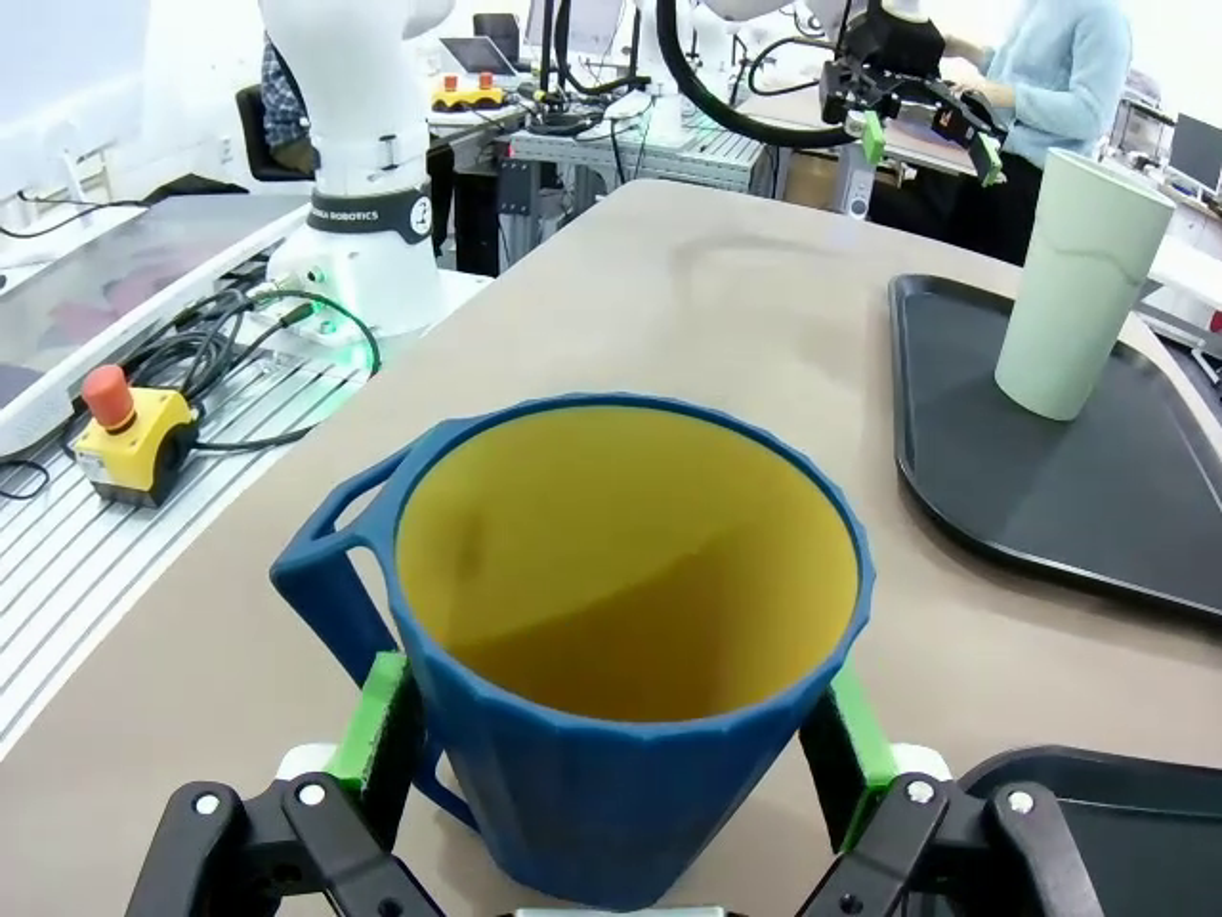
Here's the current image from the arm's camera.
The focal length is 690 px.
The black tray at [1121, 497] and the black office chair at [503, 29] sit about 383.2 centimeters from each other.
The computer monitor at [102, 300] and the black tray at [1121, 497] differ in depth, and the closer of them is the black tray.
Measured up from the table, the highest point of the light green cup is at 15.7 centimeters.
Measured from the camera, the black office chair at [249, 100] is 178.1 centimeters away.
